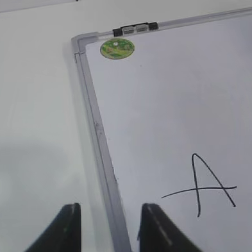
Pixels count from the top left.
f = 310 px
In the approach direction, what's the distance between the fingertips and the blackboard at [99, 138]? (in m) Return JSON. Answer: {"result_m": 0.261}
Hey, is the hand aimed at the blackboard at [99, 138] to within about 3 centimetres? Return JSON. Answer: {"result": false}
